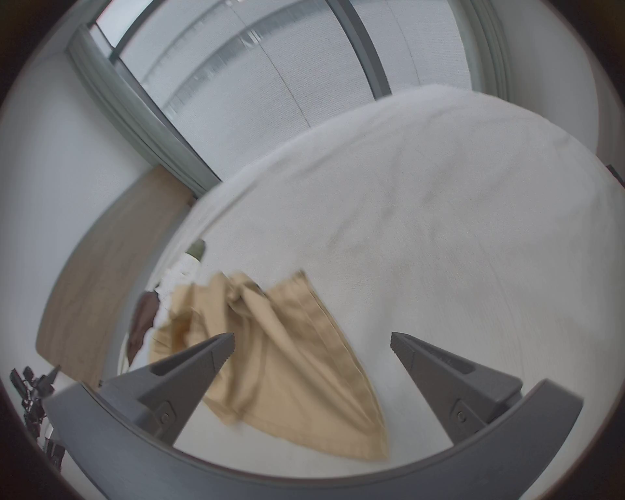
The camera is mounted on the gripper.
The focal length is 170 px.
Seen from the camera, point (445, 189) lies at a depth of 20.1 cm.
Checking point (427, 309) against point (401, 249), the one with less depth is point (427, 309).
The camera sees point (277, 395) at a depth of 15.7 cm.
Point (247, 288) appears at a camera distance of 21.4 cm.
Between point (247, 288) and point (277, 395), the distance is 13.9 cm.
The distance from the camera to point (269, 393) is 16.3 cm.
The range from the camera to point (346, 223) is 26.1 cm.
